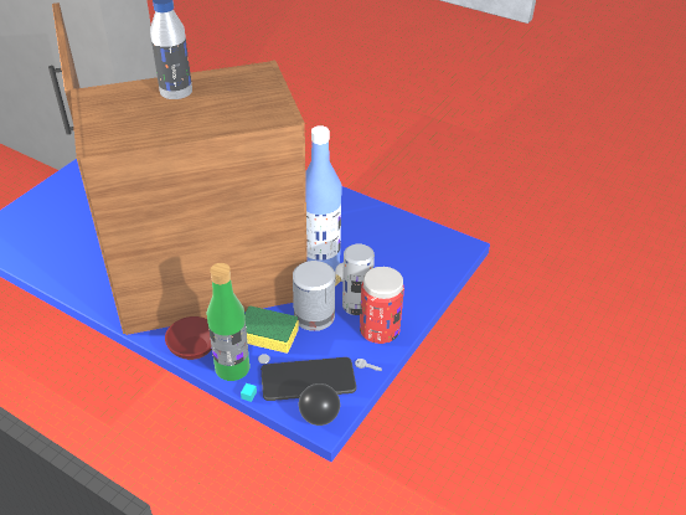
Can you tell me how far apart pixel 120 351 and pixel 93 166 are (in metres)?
1.336

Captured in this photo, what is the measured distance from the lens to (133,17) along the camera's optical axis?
2.501m

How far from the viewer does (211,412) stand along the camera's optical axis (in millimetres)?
2221

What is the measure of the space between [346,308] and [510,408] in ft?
3.291

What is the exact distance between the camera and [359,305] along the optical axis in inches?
55.89

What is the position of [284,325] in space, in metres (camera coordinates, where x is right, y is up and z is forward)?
(-0.102, -0.119, 1.372)

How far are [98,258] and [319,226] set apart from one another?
0.456m

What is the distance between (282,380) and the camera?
4.319ft

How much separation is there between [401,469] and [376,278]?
0.939 meters

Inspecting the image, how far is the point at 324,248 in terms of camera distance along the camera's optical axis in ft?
4.832

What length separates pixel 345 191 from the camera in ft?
5.615

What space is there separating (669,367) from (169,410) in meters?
1.474

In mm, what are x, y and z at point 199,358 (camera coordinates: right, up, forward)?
(-246, -172, 1336)

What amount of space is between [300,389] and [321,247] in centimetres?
29.1

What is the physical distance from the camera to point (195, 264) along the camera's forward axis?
1.334m

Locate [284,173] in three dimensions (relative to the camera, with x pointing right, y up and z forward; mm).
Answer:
(-93, 134, 1262)

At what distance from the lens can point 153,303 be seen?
1364 millimetres

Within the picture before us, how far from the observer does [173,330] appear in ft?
4.504
